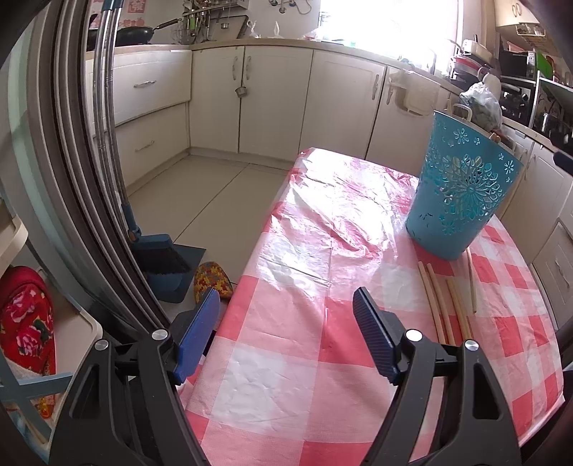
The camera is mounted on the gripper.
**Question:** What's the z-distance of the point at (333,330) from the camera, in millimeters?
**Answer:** roughly 148 mm

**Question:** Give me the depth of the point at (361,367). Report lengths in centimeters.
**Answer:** roughly 12.6 cm

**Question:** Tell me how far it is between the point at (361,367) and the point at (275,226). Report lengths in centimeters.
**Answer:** roughly 15.7 cm

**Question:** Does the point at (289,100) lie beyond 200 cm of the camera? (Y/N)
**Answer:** N

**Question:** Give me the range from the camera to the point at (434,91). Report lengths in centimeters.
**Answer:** roughly 66.6 cm

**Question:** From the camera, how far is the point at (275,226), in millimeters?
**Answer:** roughly 229 mm

